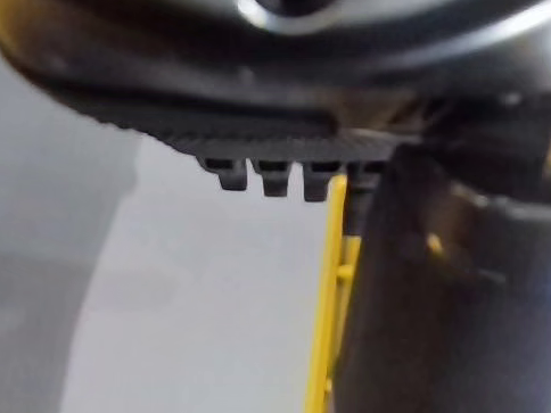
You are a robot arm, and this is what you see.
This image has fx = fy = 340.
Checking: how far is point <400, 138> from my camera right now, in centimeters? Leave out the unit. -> 6.0
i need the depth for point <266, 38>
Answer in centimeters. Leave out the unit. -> 4.7
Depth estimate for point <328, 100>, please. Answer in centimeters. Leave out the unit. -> 5.3
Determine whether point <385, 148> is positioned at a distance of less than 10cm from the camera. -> yes
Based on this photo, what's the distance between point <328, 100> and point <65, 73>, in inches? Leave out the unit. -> 1.5
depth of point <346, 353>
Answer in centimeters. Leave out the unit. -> 6.5
